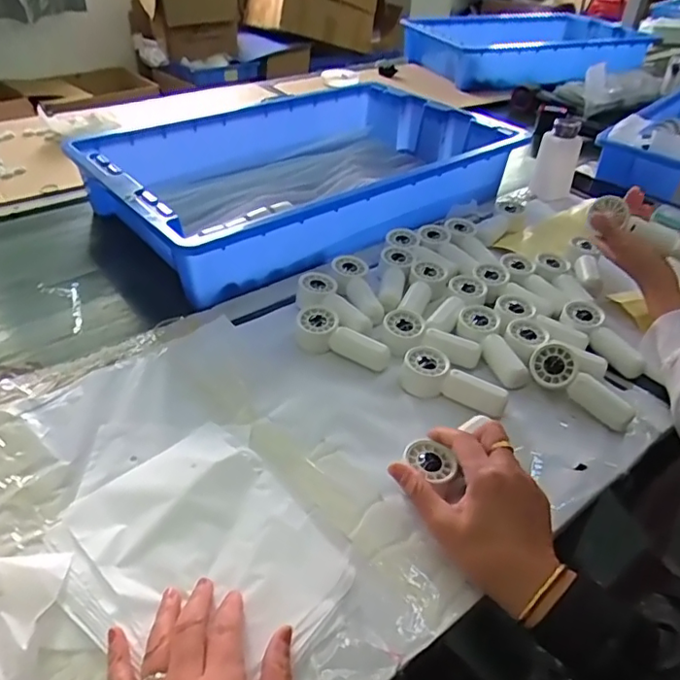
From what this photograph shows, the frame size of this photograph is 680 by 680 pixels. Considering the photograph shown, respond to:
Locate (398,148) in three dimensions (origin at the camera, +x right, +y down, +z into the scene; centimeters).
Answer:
(12.3, -40.0, 117.6)

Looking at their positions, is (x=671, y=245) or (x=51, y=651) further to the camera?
(x=671, y=245)

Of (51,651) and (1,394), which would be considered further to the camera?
(1,394)

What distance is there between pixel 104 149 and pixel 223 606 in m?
0.741

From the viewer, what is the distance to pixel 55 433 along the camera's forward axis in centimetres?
52.7

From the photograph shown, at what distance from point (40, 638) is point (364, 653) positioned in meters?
0.222

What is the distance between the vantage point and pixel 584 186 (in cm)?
100.8

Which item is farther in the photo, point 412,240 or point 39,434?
point 412,240

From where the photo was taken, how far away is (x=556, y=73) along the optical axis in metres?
1.430

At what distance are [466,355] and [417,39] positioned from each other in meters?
1.396

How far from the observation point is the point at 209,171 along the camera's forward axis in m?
1.002

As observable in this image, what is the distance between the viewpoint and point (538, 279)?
721 millimetres

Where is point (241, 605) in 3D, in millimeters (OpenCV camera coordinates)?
(-68, 184, 391)

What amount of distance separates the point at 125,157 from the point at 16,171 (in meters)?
0.266

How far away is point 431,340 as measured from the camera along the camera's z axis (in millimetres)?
617

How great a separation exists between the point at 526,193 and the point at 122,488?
2.679 feet

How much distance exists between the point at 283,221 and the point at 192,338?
7.10 inches

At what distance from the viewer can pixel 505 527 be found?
1.361 feet

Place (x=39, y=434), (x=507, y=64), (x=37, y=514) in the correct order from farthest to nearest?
(x=507, y=64)
(x=39, y=434)
(x=37, y=514)

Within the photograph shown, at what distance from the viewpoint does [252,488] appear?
481 millimetres

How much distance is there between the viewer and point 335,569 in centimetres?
42.1

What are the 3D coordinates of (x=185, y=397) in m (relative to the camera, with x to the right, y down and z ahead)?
(-0.156, 0.058, 0.567)

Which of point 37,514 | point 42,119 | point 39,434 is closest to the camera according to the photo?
point 37,514
